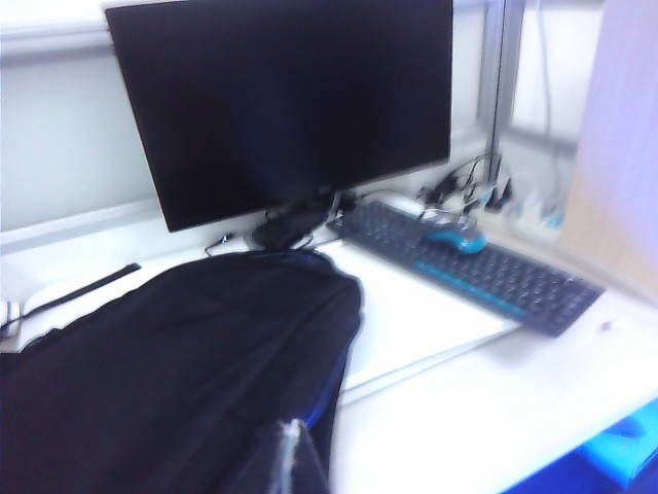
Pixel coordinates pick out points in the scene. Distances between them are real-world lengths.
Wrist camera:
[INFO] distance from the spot at pixel column 624, row 30 to the spot at pixel column 199, row 297: 67.3 cm.
[INFO] the spot at pixel column 581, row 42 z distance from camera: 83.6 cm.
[INFO] farther target (the spot at pixel column 199, row 297, the spot at pixel column 549, row 65): The spot at pixel column 549, row 65.
